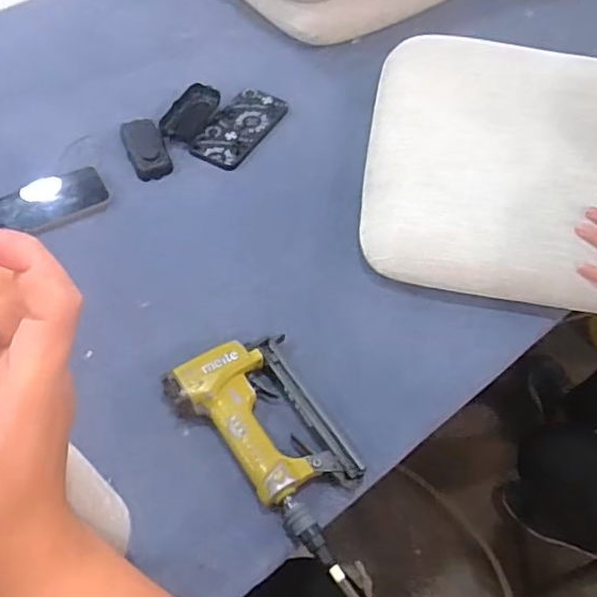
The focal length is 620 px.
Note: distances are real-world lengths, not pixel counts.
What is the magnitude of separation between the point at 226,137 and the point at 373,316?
1.212ft

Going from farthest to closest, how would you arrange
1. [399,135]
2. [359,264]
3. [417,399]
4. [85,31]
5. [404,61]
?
1. [85,31]
2. [404,61]
3. [399,135]
4. [359,264]
5. [417,399]

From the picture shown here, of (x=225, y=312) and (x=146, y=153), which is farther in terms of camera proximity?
(x=146, y=153)

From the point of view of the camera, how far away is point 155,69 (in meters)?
1.021

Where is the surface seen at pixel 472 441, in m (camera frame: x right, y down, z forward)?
(0.424, 0.351, 1.521)

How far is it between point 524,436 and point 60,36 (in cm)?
122.7

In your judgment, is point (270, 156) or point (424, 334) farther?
point (270, 156)

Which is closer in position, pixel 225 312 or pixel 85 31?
pixel 225 312

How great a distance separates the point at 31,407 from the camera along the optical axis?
9.66 inches

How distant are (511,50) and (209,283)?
23.05 inches

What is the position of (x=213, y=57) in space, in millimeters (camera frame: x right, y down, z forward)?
(-146, -410, 1052)

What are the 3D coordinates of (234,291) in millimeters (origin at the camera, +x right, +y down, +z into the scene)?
(-79, -9, 757)

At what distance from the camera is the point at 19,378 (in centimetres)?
24.3

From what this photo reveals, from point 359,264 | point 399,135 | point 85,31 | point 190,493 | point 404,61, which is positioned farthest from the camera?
point 85,31

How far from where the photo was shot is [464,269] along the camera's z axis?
0.745 metres

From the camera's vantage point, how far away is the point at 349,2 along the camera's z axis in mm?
1068

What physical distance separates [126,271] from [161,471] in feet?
0.883

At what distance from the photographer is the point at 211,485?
24.21 inches

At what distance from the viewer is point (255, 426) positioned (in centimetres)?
62.6

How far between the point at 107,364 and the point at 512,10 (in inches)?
39.40

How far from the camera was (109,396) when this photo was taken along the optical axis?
66.6cm

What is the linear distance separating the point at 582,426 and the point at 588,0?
2.957 feet

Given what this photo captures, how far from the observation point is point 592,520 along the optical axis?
118.6 cm
